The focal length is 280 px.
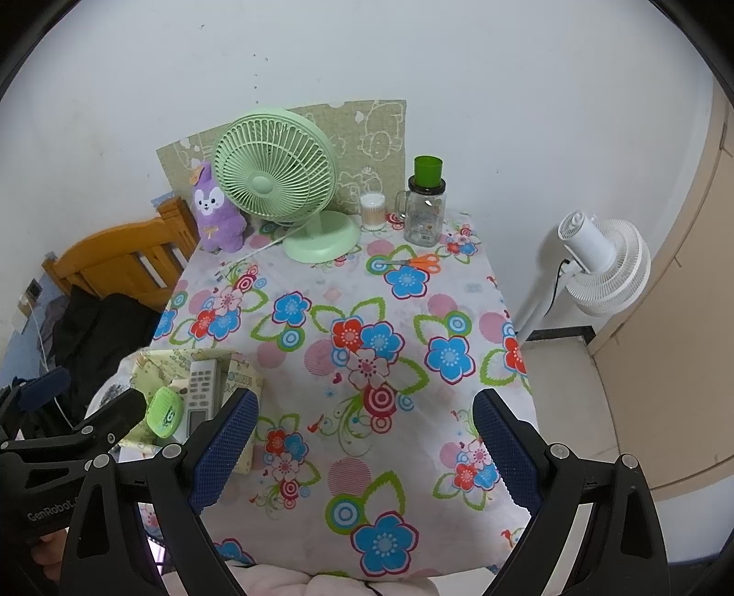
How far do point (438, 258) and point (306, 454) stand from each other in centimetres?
43.6

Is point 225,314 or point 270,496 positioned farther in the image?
point 225,314

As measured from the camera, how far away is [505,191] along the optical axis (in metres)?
0.608

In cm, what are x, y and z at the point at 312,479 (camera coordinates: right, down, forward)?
(-6.9, 22.0, 32.4)

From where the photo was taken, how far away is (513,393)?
376 millimetres

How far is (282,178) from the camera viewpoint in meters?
0.373

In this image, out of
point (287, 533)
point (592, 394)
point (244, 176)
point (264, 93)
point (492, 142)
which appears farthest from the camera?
point (592, 394)

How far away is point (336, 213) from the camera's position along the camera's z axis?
0.637 m

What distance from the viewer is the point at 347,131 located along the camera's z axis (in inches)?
19.91

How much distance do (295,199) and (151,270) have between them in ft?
2.411

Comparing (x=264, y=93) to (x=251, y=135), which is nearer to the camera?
(x=251, y=135)

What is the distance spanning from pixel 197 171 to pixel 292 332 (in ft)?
1.497

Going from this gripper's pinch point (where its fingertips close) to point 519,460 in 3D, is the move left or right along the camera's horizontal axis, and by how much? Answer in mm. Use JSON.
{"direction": "right", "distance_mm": 49}

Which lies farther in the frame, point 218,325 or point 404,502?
point 218,325

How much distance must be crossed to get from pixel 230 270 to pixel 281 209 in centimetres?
23.5

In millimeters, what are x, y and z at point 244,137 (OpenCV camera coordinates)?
(-173, -254, 322)

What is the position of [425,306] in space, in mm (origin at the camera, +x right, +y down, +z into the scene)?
(105, -12, 484)

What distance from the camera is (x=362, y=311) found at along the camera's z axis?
48.8 centimetres

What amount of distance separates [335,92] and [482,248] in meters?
0.455

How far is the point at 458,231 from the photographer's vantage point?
608 mm

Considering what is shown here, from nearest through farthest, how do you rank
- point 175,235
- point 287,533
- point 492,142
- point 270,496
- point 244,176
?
point 287,533
point 270,496
point 244,176
point 492,142
point 175,235

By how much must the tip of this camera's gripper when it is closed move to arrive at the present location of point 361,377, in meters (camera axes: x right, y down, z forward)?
(-0.006, 0.058, 0.286)

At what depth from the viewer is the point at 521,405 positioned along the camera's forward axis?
0.364 m

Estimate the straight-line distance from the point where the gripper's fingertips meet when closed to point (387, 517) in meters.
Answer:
0.275

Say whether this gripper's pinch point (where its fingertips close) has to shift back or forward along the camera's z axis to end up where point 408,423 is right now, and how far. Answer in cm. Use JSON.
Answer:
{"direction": "forward", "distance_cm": 23.7}

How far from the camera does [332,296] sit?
514 millimetres

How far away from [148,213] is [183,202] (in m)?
0.159
